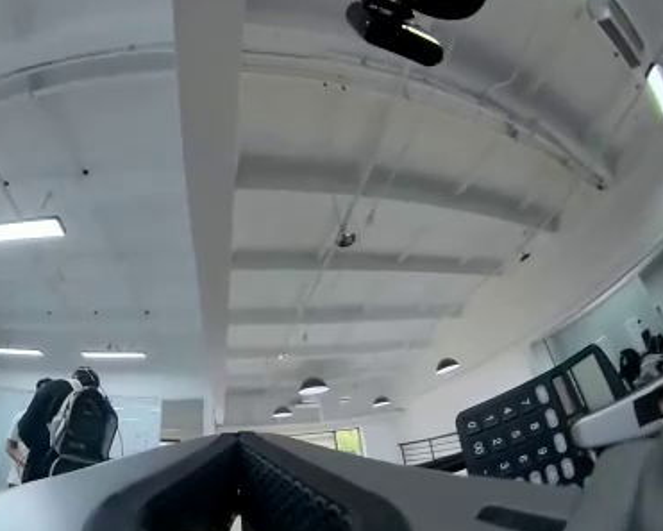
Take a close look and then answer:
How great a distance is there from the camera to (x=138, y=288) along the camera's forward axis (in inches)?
141.50

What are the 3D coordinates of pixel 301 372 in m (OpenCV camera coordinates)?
(-0.716, 2.888, 6.978)

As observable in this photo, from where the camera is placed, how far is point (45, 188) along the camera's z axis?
1872 millimetres

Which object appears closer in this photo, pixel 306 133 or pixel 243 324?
pixel 306 133

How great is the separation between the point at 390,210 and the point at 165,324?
4.51 metres

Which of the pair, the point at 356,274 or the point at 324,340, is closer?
the point at 356,274

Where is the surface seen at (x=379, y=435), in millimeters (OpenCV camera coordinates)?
(1730, 4972, 7471)

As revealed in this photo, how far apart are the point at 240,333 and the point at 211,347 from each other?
3.10 meters

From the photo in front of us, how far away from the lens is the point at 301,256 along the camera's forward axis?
4.18 m

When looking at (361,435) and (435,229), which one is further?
(361,435)

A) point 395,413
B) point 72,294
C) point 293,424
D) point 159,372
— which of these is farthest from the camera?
point 395,413

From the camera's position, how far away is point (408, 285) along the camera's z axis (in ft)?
17.88

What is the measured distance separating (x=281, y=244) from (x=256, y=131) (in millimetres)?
1728

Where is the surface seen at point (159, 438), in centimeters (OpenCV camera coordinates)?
(-332.7, 360.5, 404.7)

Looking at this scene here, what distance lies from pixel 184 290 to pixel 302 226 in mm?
2211

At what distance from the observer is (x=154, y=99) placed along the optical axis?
1.85 m

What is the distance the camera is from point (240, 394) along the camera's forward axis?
22.027ft

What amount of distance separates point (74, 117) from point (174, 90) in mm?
983

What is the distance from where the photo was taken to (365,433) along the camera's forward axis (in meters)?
7.31

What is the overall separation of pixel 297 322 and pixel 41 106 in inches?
198.34

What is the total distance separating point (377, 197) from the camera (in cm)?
338.5

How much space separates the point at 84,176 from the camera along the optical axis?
202.4 centimetres

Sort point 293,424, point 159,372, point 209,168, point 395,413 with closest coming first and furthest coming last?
point 209,168 < point 159,372 < point 293,424 < point 395,413
